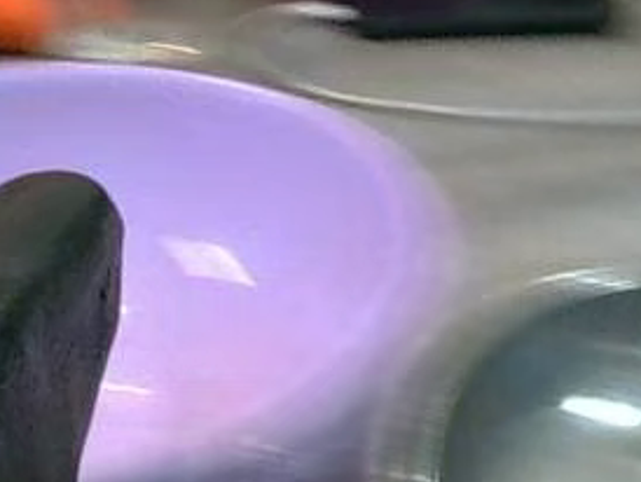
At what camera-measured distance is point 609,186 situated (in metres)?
0.313

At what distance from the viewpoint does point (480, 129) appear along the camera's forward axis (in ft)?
1.149

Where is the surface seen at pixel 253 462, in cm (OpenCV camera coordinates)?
(-0.8, 2.5, 11.0)

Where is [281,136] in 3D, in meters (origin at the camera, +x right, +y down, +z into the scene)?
(-0.008, -0.022, 0.198)

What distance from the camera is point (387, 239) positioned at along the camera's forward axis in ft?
0.564

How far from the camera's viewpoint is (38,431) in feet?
0.247

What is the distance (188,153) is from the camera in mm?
204

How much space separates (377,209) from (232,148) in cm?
4.0

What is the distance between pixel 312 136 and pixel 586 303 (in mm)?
64

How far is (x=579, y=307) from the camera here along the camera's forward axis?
0.188m

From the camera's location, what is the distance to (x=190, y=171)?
20.3 centimetres

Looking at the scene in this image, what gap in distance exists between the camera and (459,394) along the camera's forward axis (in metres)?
0.166

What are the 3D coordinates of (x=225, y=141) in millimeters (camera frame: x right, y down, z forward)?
(-20, -22, 203)

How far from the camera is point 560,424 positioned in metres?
0.172

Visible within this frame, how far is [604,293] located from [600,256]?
0.271ft

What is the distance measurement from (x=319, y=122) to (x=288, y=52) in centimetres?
22.4

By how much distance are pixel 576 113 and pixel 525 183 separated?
73 millimetres
